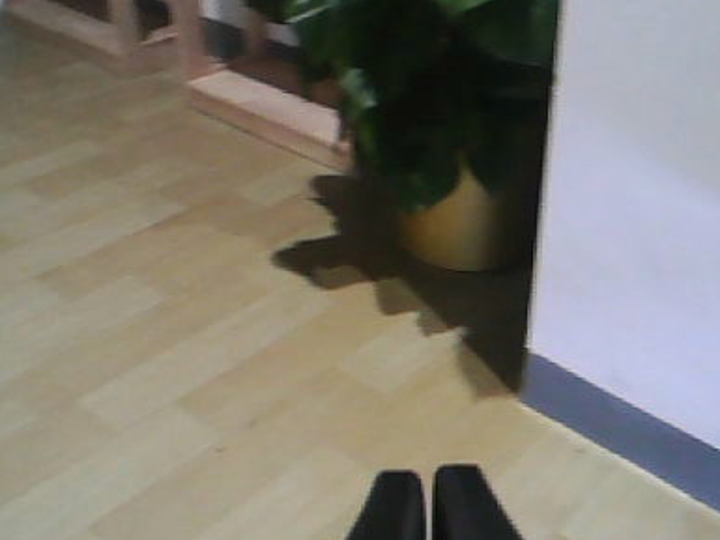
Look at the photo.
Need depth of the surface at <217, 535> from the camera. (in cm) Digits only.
128.7

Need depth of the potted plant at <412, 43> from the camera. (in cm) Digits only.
142.5

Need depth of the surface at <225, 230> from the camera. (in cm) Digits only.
200.4

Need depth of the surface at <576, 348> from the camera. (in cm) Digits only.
137.2

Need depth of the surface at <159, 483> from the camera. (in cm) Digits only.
137.3

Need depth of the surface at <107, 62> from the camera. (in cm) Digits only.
277.4

